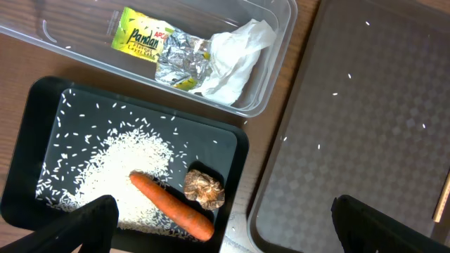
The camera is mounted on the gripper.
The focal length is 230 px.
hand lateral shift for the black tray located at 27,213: 0.26 metres to the left
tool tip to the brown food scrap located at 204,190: 0.22 metres
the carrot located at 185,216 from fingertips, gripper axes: 0.05 metres to the left, 0.17 metres down, 0.15 metres forward
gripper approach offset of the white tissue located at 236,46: 0.23 metres
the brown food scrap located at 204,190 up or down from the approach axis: down
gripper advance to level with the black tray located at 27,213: 0.14 metres
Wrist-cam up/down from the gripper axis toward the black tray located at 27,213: down
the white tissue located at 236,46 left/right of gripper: right
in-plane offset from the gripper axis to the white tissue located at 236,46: 0.01 metres to the right, 0.04 metres up
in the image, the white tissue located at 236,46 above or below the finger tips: above
